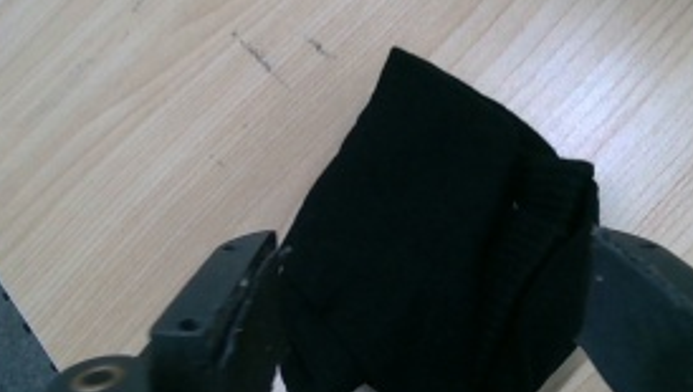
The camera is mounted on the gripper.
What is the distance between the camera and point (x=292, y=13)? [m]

0.250 meters from the camera.

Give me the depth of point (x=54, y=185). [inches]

10.2 inches or so.

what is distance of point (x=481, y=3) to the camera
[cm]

Approximately 22.3 centimeters.

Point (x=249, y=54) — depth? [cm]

Approximately 24.9 centimeters.

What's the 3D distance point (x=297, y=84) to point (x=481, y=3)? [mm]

About 82 millimeters apart.

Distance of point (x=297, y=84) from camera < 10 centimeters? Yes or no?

no

